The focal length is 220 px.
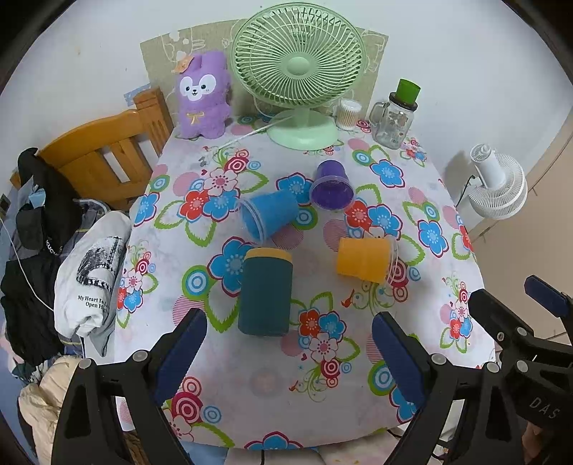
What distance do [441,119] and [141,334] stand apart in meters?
0.980

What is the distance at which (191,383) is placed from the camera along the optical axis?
0.827 feet

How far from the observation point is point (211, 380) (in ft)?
0.845

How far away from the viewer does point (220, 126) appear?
0.456m

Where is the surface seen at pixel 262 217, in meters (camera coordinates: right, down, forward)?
(-0.036, -0.044, 0.302)

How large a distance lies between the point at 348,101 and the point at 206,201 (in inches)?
17.37

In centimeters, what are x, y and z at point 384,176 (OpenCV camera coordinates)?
(21.5, -16.4, 44.2)

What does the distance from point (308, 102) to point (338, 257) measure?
0.933 feet

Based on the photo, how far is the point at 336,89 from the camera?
1.010ft

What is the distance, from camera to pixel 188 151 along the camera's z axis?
0.455 m

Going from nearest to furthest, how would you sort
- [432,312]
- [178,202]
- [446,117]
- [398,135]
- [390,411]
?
[390,411], [432,312], [178,202], [398,135], [446,117]

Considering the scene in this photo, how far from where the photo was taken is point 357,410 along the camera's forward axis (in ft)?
0.803

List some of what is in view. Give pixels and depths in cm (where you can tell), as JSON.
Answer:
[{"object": "cotton swab jar", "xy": [349, 114], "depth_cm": 47.2}, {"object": "flowered tablecloth", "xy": [272, 390], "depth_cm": 25.8}, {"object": "purple cup", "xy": [331, 186]}, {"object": "green desk fan", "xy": [299, 68], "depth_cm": 25.4}, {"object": "green lid", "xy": [408, 92], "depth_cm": 34.7}, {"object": "orange cup", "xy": [364, 259], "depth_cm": 28.9}]

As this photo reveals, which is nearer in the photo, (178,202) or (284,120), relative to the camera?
(178,202)

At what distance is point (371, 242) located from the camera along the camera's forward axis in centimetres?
29.2

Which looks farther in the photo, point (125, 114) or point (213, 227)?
point (125, 114)

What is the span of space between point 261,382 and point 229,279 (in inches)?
6.31

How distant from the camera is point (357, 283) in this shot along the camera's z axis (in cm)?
33.1
